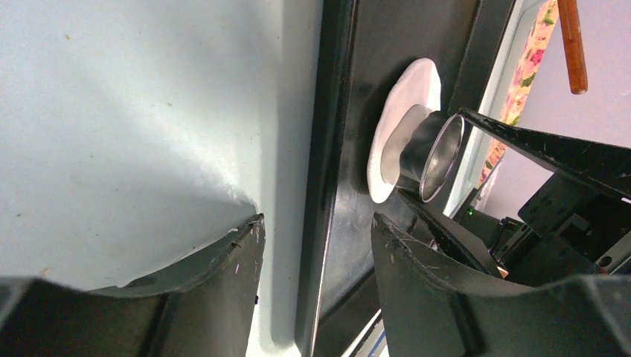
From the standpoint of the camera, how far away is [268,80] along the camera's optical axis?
0.404 ft

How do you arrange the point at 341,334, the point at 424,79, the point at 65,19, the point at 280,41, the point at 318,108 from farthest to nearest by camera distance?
1. the point at 341,334
2. the point at 424,79
3. the point at 318,108
4. the point at 280,41
5. the point at 65,19

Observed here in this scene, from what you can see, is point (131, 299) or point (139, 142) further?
point (139, 142)

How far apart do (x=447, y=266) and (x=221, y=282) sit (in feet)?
0.196

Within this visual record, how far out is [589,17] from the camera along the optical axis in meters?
0.572

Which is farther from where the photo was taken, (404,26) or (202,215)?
(404,26)

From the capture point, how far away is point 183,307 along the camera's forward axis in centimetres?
6.1

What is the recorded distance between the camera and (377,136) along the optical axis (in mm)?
202

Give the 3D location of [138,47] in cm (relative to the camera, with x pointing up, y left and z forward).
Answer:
(3.5, 4.7, 8.4)

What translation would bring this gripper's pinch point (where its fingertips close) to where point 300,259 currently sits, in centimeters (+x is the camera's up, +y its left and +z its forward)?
(-3.1, 0.9, 4.7)

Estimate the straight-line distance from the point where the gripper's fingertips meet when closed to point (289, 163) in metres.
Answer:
0.029

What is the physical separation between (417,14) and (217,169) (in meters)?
0.156

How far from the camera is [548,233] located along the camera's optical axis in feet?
0.621

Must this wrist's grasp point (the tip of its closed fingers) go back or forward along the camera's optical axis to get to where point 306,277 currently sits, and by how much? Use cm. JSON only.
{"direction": "forward", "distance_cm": 3.9}

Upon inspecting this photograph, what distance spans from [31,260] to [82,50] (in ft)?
0.183

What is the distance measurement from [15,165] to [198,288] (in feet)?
0.170

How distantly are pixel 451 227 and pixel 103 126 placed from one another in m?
0.201

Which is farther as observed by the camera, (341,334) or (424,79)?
(341,334)

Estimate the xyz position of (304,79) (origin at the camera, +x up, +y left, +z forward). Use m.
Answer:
(0.043, 0.006, 0.139)

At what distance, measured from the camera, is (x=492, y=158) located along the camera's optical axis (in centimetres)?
67.2

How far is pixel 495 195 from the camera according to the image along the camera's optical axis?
885 mm

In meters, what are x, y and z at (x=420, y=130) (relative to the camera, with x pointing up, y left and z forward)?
(0.032, -0.068, 0.212)

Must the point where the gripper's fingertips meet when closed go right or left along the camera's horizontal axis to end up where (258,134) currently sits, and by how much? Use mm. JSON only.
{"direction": "left", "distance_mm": 22}

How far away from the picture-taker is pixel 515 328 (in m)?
0.043

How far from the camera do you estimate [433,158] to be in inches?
10.10

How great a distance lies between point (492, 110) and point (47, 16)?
21.09 inches

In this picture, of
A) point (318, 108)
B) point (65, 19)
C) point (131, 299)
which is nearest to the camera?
point (131, 299)
